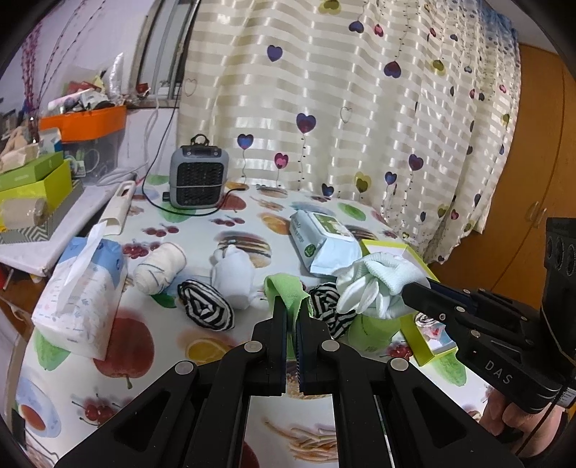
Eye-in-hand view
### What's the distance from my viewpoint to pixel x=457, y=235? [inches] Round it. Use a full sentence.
Measured from the camera, pixel x=457, y=235 is 33 inches away.

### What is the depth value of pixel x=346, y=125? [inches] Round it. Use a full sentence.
The z-distance from the camera to pixel x=346, y=125 is 23 inches.

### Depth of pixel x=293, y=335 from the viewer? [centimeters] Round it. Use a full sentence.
Pixel x=293, y=335 sits 10 centimeters from the camera.

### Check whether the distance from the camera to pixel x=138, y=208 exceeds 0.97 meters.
no

